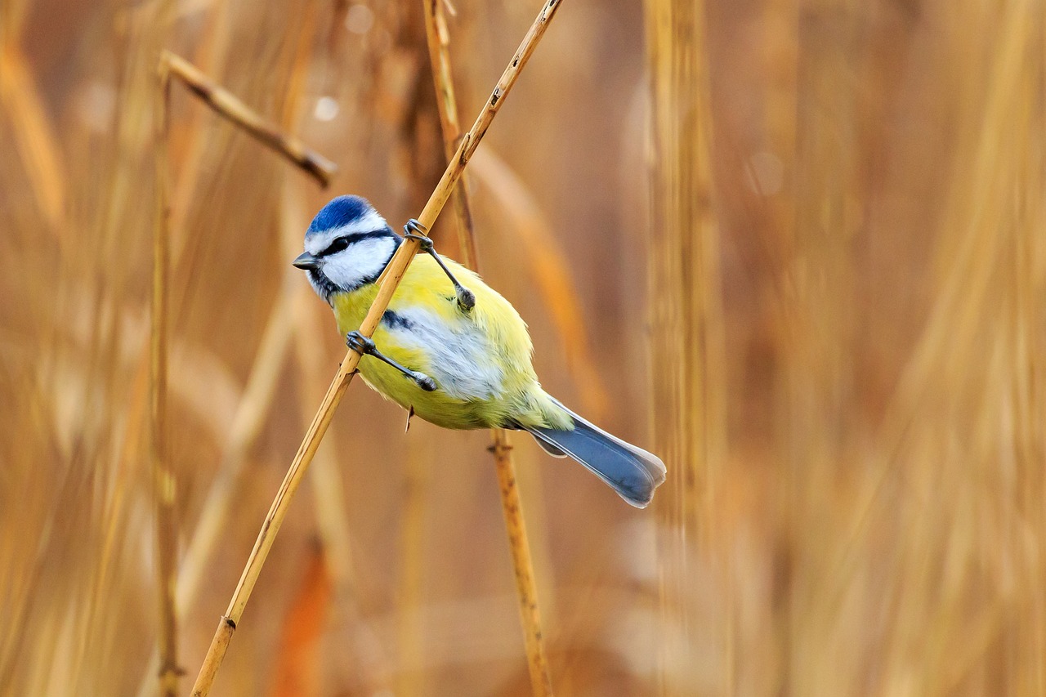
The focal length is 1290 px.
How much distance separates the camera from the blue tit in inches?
13.1 inches

